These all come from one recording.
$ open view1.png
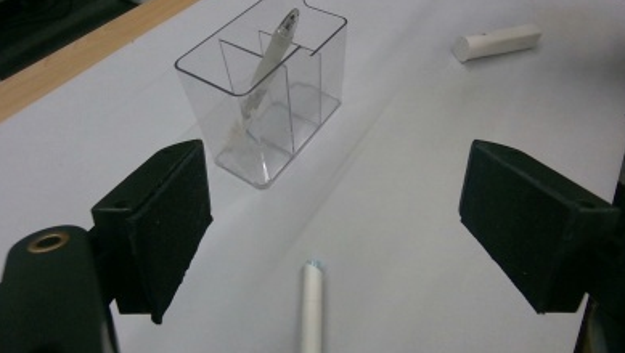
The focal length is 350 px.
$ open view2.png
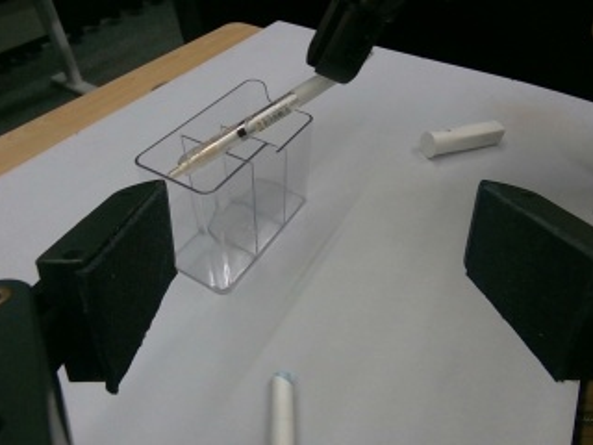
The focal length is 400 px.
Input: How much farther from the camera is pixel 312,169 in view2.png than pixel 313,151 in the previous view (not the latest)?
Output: 95 mm
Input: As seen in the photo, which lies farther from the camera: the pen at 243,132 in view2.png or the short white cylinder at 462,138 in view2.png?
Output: The short white cylinder
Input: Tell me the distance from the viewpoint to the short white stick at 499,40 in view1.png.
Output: 362 mm
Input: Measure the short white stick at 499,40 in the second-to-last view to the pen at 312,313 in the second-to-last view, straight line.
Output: 333 mm
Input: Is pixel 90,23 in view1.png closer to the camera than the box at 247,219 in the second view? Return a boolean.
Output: False
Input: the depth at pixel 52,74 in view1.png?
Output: 410 mm
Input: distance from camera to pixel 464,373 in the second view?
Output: 259 mm
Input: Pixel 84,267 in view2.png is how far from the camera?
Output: 68 mm
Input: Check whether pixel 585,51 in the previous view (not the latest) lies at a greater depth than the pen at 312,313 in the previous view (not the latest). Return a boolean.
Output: True
